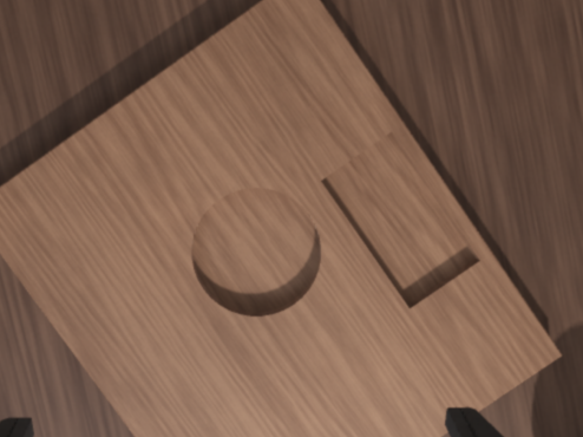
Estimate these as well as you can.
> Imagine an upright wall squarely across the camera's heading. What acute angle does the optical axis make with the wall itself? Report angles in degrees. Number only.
9
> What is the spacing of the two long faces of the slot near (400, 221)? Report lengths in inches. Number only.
1.1
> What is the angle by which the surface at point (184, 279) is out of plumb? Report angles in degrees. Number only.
90
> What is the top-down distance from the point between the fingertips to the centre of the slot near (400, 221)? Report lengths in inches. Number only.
2.3
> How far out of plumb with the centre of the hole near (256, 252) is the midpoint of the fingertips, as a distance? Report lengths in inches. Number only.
0.5
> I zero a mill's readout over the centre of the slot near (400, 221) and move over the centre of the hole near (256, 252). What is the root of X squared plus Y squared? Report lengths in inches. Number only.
2.0
